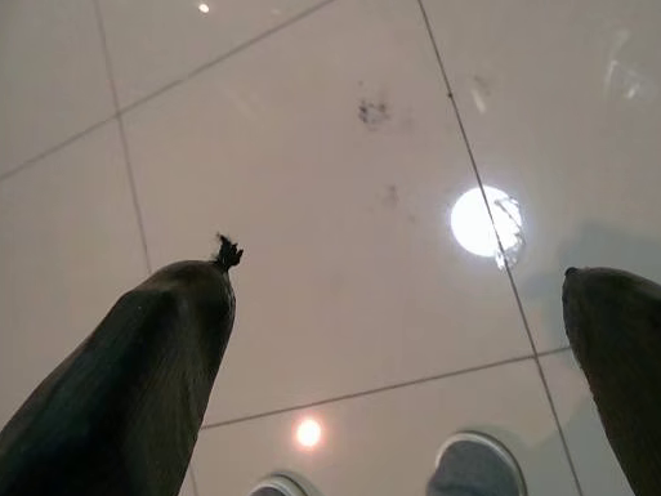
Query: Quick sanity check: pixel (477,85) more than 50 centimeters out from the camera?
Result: yes
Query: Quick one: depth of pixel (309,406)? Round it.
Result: around 78 centimeters
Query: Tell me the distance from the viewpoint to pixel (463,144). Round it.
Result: around 69 centimeters
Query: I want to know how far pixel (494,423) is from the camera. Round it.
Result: around 65 centimeters
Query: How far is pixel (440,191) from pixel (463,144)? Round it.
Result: around 7 centimeters
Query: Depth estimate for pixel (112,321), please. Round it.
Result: around 7 centimeters
